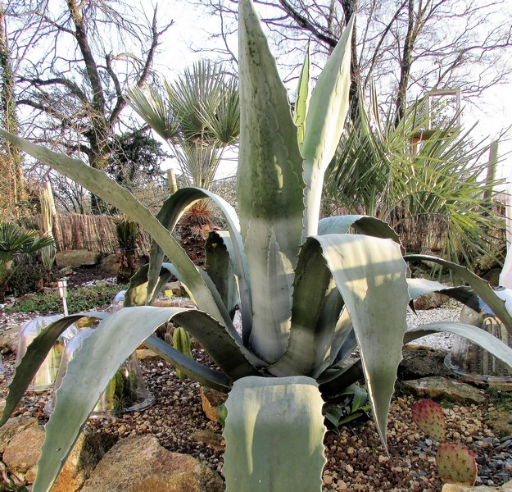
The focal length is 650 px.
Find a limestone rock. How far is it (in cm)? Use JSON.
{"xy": [445, 389], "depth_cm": 220.1}
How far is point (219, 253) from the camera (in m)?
2.125
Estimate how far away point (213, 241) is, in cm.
212.7
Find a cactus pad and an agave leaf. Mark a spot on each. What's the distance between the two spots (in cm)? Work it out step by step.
Cactus pad: at (456, 464), depth ≈ 170.8 cm
Agave leaf: at (325, 125), depth ≈ 186.4 cm
Offset across the image ≈ 97.5 cm
Depth offset = 186.4 - 170.8 = 15.6 cm
Distance = √(offset across the image² + depth offset²) = √(97.5² + 15.6²) = 98.7 cm
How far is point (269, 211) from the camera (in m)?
1.709
